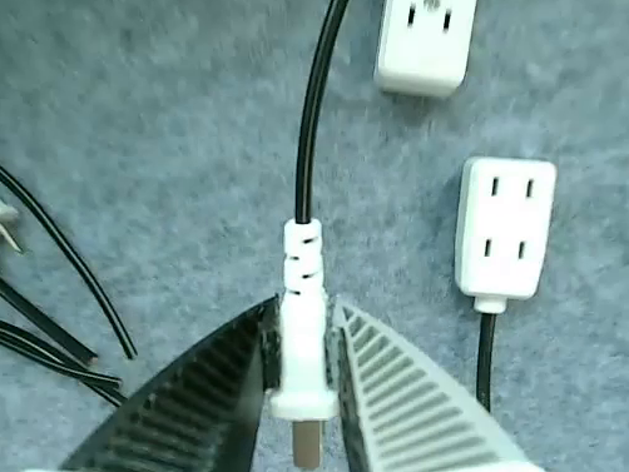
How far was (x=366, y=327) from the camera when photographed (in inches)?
4.87

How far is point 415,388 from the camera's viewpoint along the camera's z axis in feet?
0.334

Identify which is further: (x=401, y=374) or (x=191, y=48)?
(x=191, y=48)

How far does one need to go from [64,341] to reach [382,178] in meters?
0.145

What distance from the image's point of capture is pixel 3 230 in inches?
9.08

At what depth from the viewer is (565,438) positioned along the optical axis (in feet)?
0.771

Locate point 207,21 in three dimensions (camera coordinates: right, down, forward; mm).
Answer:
(-40, -79, 211)

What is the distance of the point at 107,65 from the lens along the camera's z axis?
216mm

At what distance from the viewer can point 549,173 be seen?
0.197 m

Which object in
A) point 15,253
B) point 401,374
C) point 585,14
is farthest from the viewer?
point 15,253

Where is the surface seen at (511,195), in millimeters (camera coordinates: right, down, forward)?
(69, -14, 198)

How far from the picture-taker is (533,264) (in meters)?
0.201

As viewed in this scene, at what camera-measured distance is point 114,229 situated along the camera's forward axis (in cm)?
22.8

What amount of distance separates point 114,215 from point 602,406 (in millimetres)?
212

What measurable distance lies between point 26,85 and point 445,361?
0.197 metres

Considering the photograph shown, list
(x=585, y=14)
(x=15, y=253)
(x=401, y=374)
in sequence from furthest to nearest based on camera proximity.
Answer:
(x=15, y=253) → (x=585, y=14) → (x=401, y=374)

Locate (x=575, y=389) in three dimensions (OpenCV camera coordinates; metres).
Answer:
(0.107, 0.063, 0.231)

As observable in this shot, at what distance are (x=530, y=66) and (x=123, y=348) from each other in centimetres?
19.4

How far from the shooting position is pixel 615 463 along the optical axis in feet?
0.774

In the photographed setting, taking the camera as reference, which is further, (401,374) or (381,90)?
(381,90)

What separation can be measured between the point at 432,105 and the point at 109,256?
14.1 centimetres

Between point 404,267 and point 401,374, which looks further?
point 404,267

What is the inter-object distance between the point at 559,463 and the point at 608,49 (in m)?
0.166
